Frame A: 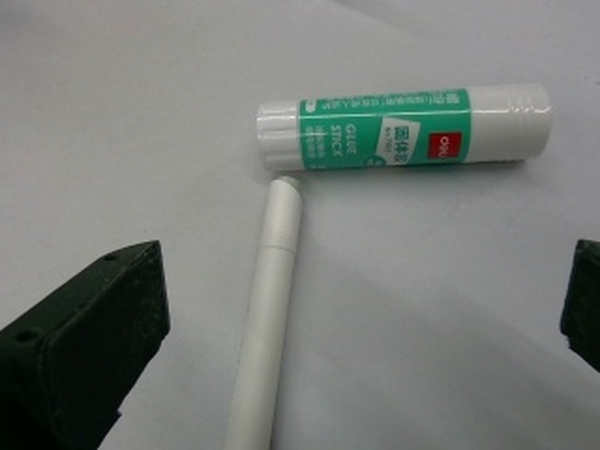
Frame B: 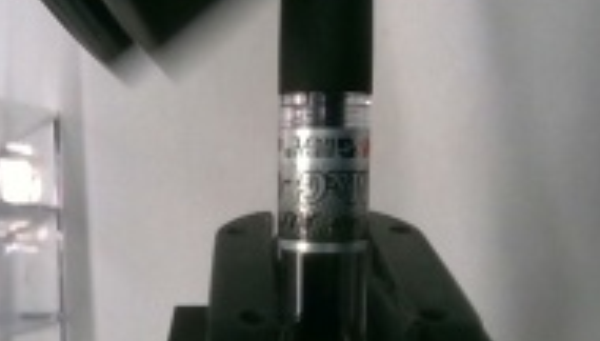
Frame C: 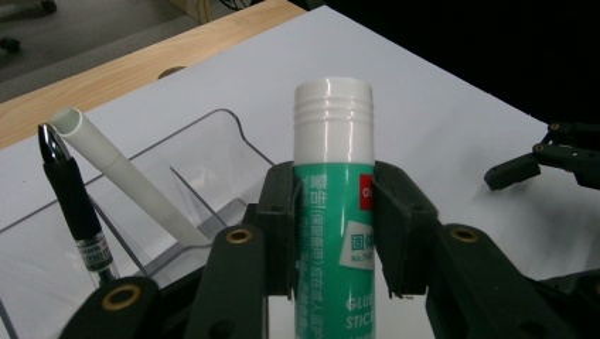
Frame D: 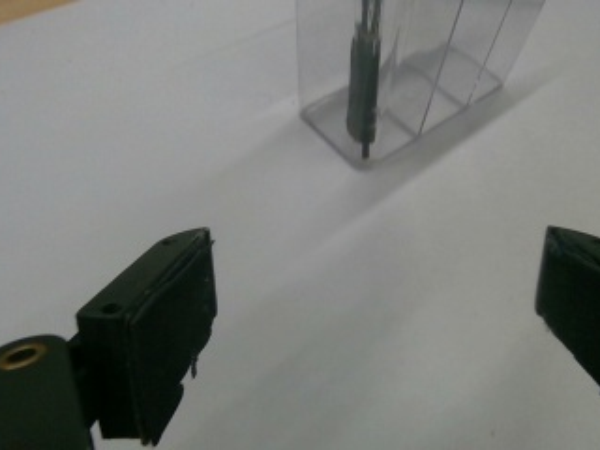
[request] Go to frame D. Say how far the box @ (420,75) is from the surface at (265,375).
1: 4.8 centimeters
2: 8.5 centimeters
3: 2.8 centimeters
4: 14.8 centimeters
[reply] 4: 14.8 centimeters
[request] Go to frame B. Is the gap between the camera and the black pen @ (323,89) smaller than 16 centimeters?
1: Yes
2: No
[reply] 1: Yes
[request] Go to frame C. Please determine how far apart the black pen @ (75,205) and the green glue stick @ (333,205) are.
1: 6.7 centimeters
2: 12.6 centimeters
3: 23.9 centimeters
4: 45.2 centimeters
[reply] 2: 12.6 centimeters
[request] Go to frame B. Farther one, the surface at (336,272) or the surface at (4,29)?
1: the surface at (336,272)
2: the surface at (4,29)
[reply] 2: the surface at (4,29)
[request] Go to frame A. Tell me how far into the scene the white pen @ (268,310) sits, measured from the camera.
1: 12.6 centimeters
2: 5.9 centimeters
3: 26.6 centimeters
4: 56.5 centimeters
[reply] 1: 12.6 centimeters
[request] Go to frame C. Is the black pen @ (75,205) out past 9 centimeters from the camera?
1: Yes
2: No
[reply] 1: Yes
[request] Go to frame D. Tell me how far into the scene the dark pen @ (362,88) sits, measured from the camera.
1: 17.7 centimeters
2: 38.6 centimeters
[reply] 1: 17.7 centimeters
